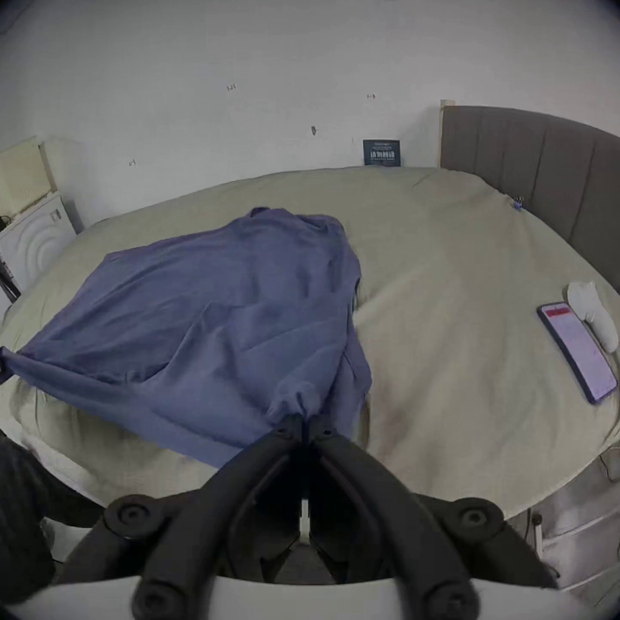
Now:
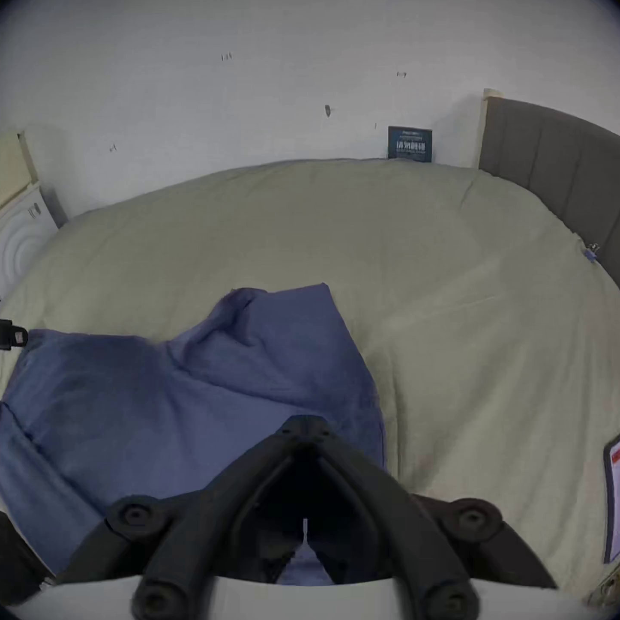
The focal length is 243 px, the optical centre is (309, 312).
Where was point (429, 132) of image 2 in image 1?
[397, 142]
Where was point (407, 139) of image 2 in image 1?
[379, 149]
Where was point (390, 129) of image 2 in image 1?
[365, 142]
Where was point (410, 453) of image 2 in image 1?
[363, 287]
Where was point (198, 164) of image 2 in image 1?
[208, 176]
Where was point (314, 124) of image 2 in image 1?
[302, 142]
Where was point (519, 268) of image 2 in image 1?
[446, 214]
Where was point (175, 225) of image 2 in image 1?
[201, 213]
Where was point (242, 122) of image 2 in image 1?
[244, 141]
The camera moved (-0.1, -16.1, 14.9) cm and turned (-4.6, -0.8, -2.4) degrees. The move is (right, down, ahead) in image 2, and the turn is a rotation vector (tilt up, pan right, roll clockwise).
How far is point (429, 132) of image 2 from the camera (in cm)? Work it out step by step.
In image 1: (397, 142)
Lens distortion: too large to triangulate
Depth: about 67.2 cm
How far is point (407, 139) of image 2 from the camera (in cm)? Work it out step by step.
In image 1: (379, 149)
Lens distortion: too large to triangulate
Depth: about 70.9 cm
